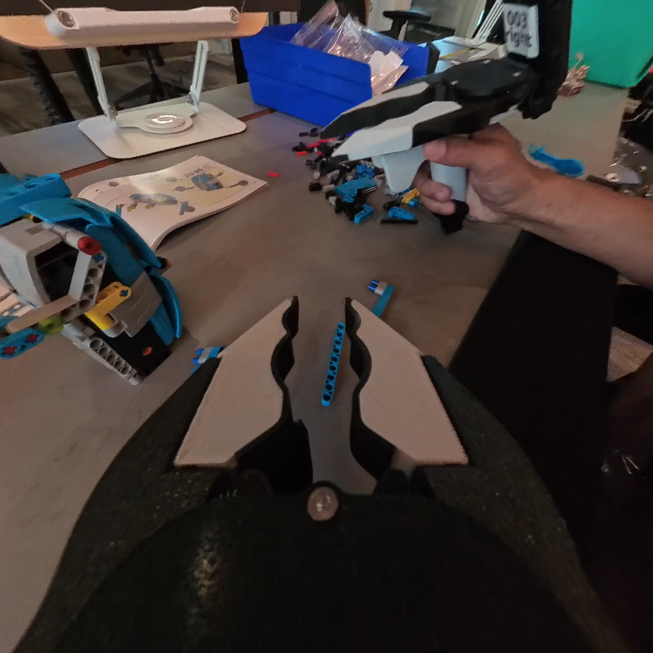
Tell me how far into the scene the spot at (x=93, y=408) sits, measured from the camera. Answer: Around 18.5 centimeters.
Determine whether the spot at (x=4, y=370) is located at a distance greater than 10 centimeters from the camera. Answer: Yes.
Tell me the distance from the viewpoint to the spot at (x=85, y=117). Answer: Around 199.4 centimeters.
Of the spot at (x=2, y=544) and the spot at (x=36, y=275), which sits deeper in the scene? Answer: The spot at (x=2, y=544).
